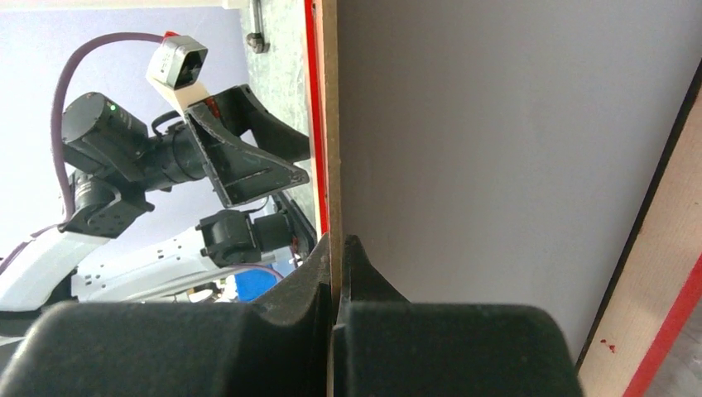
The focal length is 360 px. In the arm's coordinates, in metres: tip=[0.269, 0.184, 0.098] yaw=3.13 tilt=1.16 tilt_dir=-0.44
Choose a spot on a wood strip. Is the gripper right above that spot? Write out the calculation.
Wood strip: pixel (664, 244)
Going straight down, the gripper lands at: (506, 197)
Offset right in the picture ≈ 0.068 m
Offset up in the picture ≈ 0.014 m, ignoring height (the point only appears below the landing spot because of the viewpoint)
Picture right, in the arm's axes = (cos(yaw), sin(yaw)) = (cos(3.13), sin(3.13)) = (-1.000, 0.012)
Picture up, in the arm's axes = (-sin(yaw), cos(yaw)) = (-0.012, -1.000)
Move = offset right * picture right + offset up * picture up = 0.068 * (-1.000, 0.012) + 0.014 * (-0.012, -1.000) = (-0.068, -0.013) m
New position = tip + move = (0.269, 0.184) + (-0.068, -0.013) = (0.201, 0.171) m
Distance to move = sqrt((-0.068)^2 + (-0.013)^2) = 0.069 m
Lined up (within 0.02 m)? 0.069 >= 0.02, so no
